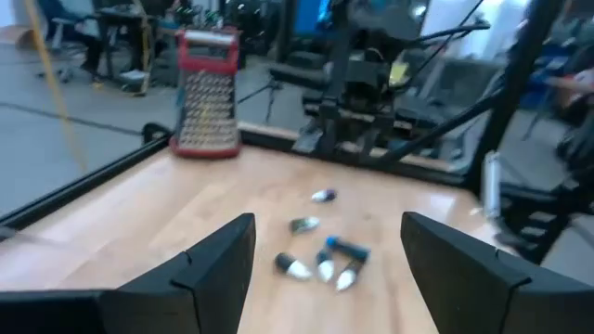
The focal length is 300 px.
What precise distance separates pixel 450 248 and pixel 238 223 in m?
0.061

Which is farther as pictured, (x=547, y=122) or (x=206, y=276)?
(x=547, y=122)

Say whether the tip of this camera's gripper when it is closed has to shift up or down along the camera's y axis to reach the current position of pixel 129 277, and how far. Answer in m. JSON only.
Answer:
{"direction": "down", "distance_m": 0.108}

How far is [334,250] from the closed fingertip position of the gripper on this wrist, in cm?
35.6

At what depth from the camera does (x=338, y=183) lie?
653mm

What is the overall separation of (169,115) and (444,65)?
2.916 metres

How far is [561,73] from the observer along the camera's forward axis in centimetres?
454.6

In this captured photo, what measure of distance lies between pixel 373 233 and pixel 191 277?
0.474 metres

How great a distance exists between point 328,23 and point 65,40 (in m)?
4.442

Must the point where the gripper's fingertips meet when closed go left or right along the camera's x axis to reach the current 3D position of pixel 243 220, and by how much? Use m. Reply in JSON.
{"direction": "left", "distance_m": 0.028}

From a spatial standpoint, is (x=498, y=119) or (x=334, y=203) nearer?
(x=334, y=203)

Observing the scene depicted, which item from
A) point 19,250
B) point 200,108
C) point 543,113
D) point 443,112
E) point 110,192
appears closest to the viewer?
point 19,250

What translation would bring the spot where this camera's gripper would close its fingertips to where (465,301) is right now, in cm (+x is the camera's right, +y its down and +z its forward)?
(3.0, 1.3, -3.8)

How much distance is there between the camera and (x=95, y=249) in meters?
0.384

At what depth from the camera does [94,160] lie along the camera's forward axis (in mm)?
2294

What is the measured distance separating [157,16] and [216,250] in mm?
5062

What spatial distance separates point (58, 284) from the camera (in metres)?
0.329

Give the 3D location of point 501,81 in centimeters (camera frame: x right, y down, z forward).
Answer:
(42.1, -18.5, 62.1)

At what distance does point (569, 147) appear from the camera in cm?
388.6

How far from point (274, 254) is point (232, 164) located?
0.297m

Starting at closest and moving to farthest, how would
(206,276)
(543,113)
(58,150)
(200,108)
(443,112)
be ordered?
(206,276), (200,108), (443,112), (58,150), (543,113)

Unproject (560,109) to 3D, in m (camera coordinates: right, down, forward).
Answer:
(4.056, -0.937, 4.631)

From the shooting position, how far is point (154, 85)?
440.2 cm

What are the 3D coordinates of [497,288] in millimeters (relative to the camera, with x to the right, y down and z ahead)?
(41, 24, 61)

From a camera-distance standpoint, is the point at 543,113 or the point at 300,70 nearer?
the point at 300,70

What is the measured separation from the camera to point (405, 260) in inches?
17.87

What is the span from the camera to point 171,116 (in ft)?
11.121
